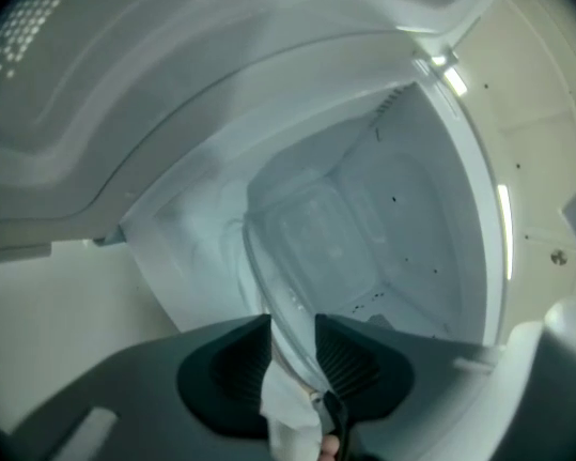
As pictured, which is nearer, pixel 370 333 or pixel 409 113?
pixel 370 333

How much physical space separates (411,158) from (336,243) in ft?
0.760

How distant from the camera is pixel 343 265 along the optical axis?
329 mm

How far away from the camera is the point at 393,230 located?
0.235 metres

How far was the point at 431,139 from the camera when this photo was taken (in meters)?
0.086

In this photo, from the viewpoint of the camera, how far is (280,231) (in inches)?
13.20

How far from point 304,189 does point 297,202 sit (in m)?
0.030

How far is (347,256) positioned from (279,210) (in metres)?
0.176

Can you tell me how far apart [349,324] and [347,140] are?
18.4cm

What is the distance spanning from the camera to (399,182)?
0.159 meters

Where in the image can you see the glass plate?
(279, 292)

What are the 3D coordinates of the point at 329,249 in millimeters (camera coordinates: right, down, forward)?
(88, 41, 331)

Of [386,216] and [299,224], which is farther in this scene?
[299,224]

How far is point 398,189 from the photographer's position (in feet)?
0.554

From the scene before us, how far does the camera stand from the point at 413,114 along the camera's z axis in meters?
0.087

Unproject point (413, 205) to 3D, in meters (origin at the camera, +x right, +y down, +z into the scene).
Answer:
(0.146, -0.030, 0.158)

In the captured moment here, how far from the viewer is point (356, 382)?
0.054m

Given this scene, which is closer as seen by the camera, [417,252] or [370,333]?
[370,333]
